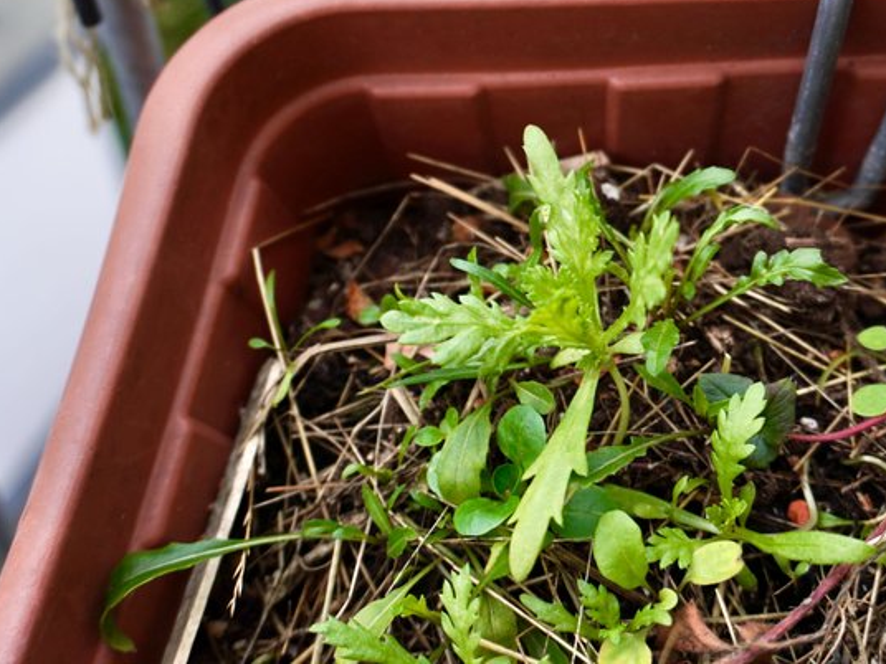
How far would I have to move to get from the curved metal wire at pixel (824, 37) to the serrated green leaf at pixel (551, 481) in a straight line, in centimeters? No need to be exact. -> 12 centimeters
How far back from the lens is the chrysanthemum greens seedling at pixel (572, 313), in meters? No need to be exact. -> 0.26 meters
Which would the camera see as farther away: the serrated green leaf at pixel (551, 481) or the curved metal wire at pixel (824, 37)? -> The curved metal wire
